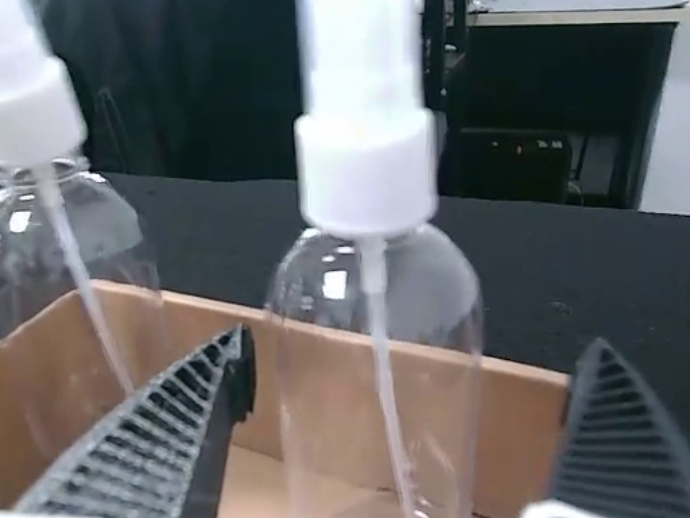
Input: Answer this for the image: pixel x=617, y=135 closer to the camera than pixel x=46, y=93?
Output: no
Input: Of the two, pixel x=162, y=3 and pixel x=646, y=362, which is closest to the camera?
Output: pixel x=646, y=362
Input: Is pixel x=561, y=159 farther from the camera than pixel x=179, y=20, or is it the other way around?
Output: pixel x=561, y=159
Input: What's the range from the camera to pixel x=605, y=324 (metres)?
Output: 0.23
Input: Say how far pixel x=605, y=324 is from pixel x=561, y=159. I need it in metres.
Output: 1.40
